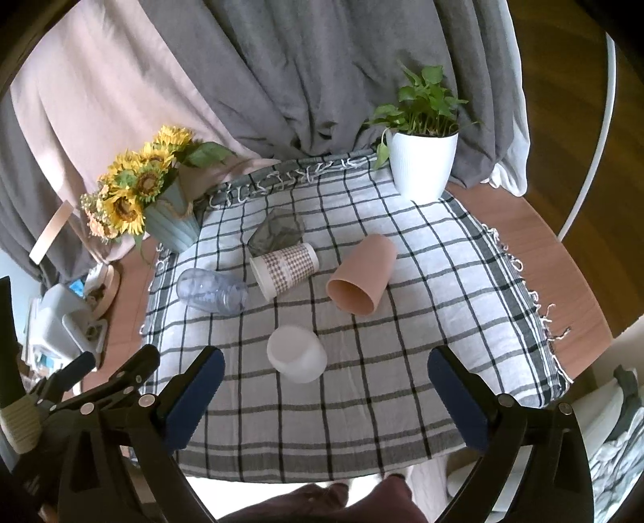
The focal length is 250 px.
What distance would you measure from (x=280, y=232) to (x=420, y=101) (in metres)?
0.36

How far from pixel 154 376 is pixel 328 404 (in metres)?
0.32

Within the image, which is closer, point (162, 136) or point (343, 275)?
point (343, 275)

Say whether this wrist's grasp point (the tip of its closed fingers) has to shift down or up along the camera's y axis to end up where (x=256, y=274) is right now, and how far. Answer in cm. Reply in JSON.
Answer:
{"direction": "up", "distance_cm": 3.9}

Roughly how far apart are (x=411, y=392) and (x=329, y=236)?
1.002ft

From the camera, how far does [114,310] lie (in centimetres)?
47.2

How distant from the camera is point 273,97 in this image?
415 millimetres

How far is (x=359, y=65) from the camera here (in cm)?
39.1

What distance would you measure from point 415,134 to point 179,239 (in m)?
0.54

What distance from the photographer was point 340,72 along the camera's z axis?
351mm

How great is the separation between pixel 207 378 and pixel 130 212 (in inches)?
16.64

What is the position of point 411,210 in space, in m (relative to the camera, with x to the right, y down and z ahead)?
(0.171, -0.131, 0.464)

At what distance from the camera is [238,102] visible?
0.40m

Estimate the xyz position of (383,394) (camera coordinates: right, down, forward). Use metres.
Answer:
(0.074, 0.149, 0.283)

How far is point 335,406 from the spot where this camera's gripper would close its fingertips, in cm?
20.3

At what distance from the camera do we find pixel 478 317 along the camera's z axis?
312 mm

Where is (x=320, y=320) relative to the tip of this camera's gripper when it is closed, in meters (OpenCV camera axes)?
(-0.008, 0.028, 0.234)

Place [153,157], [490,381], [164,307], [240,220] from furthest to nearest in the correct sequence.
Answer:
1. [240,220]
2. [164,307]
3. [153,157]
4. [490,381]

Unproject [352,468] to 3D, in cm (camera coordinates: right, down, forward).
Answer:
(3.3, 23.2, 23.3)

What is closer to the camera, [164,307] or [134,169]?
[134,169]

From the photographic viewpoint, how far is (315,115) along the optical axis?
0.48 m

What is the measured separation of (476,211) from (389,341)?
0.34m

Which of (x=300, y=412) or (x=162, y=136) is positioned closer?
(x=300, y=412)

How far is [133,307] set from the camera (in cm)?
46.2

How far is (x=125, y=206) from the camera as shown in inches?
12.93

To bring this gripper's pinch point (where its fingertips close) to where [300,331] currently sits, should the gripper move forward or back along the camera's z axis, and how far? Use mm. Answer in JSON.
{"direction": "forward", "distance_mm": 162}

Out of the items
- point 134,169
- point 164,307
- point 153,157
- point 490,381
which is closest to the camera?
point 490,381
